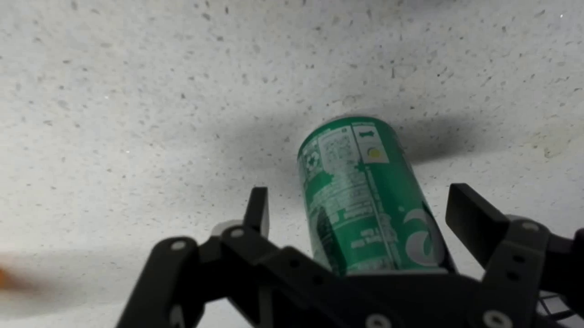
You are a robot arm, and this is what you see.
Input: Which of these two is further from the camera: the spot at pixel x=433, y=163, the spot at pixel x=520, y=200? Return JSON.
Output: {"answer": "spot at pixel x=520, y=200"}
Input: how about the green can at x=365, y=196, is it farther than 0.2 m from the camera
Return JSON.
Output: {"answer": false}
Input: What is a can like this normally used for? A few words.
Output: Holding a drink
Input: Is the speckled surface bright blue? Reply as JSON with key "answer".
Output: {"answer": "no"}
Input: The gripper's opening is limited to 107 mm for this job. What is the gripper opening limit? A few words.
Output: 107 mm
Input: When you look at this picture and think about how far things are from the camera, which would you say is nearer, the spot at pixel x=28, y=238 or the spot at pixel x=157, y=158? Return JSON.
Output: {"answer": "spot at pixel x=157, y=158"}
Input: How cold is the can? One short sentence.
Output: I can't tell its temperature from the photo.
